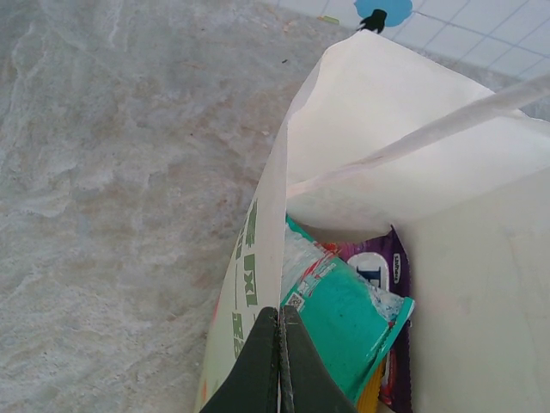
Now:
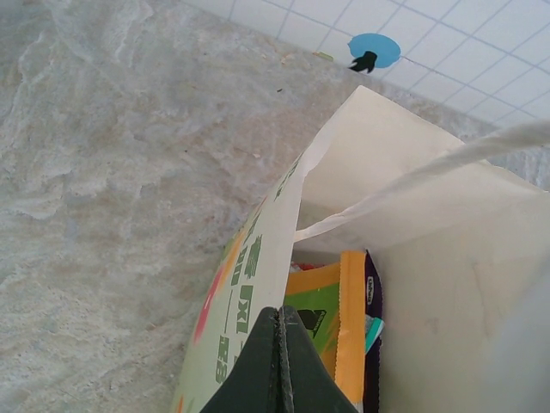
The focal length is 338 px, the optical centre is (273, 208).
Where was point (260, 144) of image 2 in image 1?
[268, 120]
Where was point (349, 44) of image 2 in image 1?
[355, 3]
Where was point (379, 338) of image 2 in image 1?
[408, 319]
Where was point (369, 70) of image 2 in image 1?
[379, 31]
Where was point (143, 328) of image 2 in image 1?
[164, 319]
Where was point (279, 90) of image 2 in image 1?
[284, 61]
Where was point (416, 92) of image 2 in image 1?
[431, 50]
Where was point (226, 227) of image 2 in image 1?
[240, 210]
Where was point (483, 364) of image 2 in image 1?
[529, 343]
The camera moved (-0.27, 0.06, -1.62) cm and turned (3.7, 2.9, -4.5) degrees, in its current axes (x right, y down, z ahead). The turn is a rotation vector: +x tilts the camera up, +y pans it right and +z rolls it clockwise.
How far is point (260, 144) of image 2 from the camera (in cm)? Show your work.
Same point in image 1: (268, 120)
Lens distortion: small
With the camera's turn undone = (268, 120) rotated by (-3.7, -2.9, 4.5) degrees = (257, 142)
Disparity in x = 257 - 260 = -3 px, too small to triangulate
Depth by eye ~ 43.7 cm
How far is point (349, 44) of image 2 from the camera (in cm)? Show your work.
Same point in image 1: (355, 3)
Lens distortion: small
With the camera's turn undone = (355, 3) rotated by (-3.7, -2.9, 4.5) degrees = (349, 40)
Disparity in y = 40 - 44 = -4 px, too small to triangulate
Depth by eye ~ 53.8 cm
